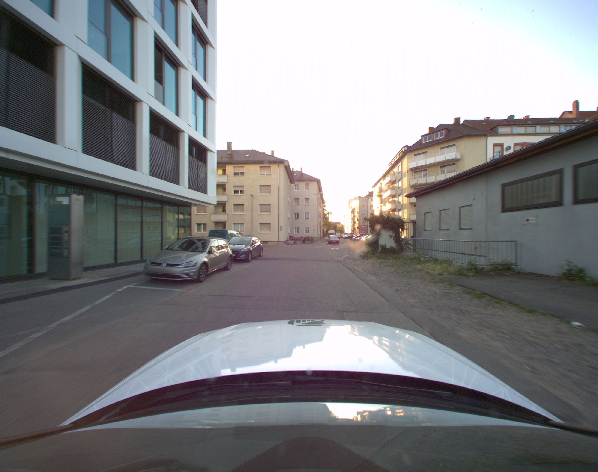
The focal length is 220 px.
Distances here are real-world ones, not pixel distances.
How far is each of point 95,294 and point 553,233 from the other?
493 inches

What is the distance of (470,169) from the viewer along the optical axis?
899 centimetres

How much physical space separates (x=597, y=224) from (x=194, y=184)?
15613 millimetres

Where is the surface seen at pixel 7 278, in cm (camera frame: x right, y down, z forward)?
(-946, 139, 717)

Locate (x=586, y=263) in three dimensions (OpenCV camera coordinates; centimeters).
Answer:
(715, 72, 565)

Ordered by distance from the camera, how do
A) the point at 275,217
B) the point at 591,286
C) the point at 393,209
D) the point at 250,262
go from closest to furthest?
the point at 591,286 → the point at 250,262 → the point at 275,217 → the point at 393,209

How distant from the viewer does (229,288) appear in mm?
6602

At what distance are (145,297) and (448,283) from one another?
802 cm

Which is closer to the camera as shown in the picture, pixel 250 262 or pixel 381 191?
pixel 250 262

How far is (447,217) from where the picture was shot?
11199mm

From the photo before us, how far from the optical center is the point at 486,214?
28.8ft

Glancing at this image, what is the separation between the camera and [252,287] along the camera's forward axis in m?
6.85

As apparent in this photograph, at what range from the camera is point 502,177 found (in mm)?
8050

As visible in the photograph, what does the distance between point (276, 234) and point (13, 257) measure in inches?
1032

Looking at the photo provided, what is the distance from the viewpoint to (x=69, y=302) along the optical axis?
4989 millimetres

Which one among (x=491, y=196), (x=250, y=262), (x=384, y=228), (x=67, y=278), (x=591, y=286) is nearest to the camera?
(x=591, y=286)

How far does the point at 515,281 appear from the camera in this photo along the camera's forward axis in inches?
234

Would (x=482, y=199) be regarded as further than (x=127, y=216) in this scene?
No

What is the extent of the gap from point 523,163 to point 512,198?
6.62 feet

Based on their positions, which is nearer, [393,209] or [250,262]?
[250,262]

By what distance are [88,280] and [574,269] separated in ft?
45.5

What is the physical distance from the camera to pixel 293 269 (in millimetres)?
10301

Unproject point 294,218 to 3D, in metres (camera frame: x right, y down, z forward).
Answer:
(-2.00, -3.62, 49.31)
